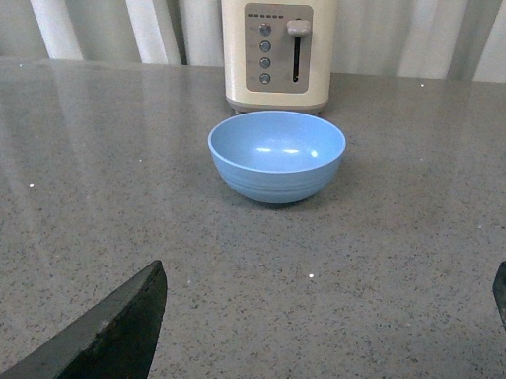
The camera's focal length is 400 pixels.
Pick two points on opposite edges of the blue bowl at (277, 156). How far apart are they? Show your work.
True size ≈ 11.9 cm
Edge pixels: (212, 157), (341, 157)
Apparent size = 341 − 212 = 129 px
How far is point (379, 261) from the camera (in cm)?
33.2
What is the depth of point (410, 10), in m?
0.721
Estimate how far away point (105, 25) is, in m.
0.768
